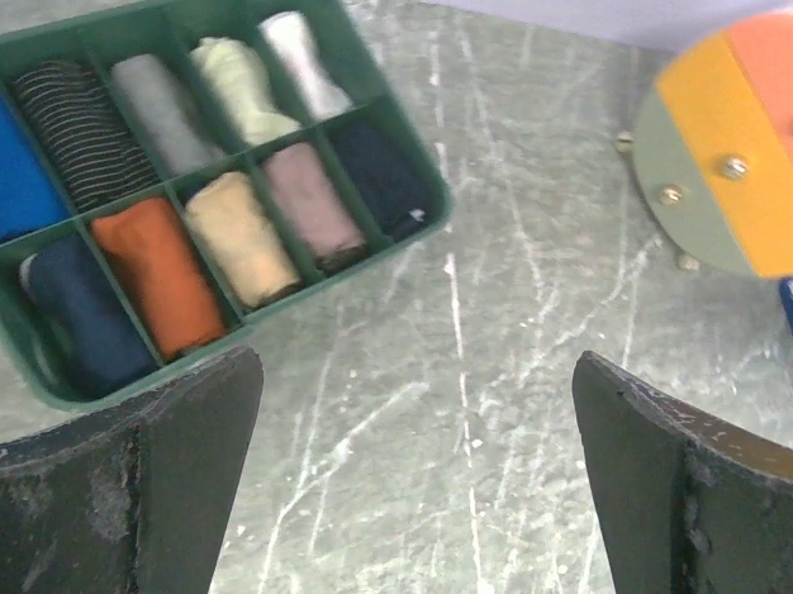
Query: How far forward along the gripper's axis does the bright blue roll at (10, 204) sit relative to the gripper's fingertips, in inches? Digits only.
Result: 6.9
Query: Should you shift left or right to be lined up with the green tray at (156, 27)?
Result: left
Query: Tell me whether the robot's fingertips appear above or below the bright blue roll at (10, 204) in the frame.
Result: below
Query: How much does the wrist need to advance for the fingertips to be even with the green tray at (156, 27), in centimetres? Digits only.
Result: 31.9
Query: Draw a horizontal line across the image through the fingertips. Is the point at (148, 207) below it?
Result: no
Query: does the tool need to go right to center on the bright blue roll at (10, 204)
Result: no
